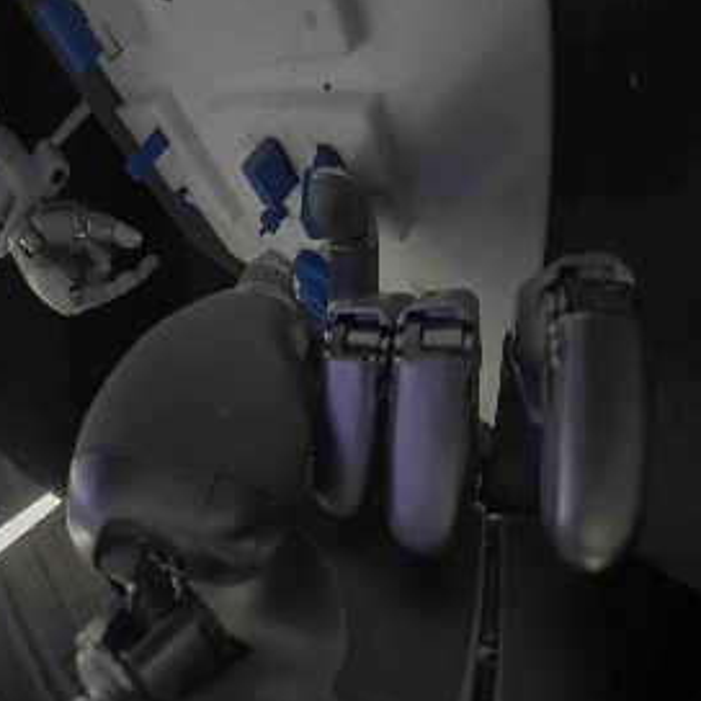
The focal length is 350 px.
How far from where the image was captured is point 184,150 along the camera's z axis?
227mm

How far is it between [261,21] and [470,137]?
7.6cm

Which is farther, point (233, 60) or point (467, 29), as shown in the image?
point (233, 60)

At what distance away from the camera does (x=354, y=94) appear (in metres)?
0.11

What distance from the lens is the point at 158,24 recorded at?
5.45 inches

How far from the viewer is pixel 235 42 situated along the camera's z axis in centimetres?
10.7

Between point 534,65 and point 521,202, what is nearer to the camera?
point 534,65

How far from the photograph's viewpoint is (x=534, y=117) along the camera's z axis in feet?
0.25

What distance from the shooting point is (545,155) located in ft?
0.27

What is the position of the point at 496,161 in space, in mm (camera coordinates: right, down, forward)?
(45, -43, 95)

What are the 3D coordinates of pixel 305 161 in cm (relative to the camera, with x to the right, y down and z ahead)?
(-1.9, -6.6, 14.3)

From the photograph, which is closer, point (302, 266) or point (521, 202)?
point (521, 202)

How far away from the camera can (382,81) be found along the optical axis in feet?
0.32

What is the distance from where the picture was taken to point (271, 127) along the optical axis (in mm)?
139

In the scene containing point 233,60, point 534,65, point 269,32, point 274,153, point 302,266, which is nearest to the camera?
point 534,65

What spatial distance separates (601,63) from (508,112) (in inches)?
1.08

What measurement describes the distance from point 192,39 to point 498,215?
0.14 metres

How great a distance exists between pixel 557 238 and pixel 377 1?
0.08 meters

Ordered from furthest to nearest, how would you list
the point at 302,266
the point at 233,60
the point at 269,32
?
the point at 302,266, the point at 233,60, the point at 269,32

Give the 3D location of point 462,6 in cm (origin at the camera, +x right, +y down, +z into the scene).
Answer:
(3.0, -6.4, 6.5)

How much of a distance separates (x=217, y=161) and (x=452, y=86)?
20.4 cm

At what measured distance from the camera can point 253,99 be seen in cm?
13.7

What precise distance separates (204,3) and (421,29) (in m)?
0.09
